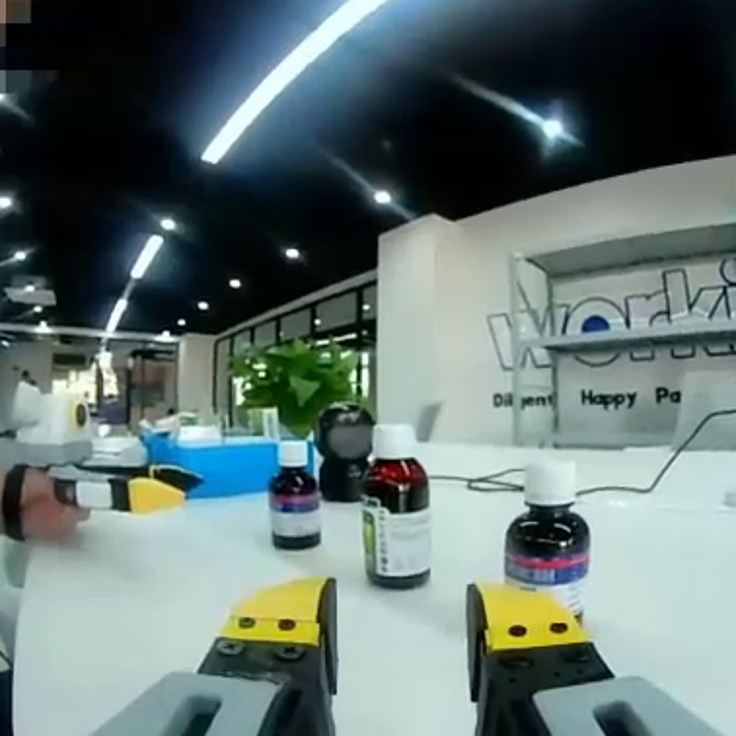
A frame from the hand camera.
A grasp on the bottle seen at <396, 481> requires a jaw opening of about 45 millimeters.
The depth of the bottle seen at <396, 481> is 270 millimeters.
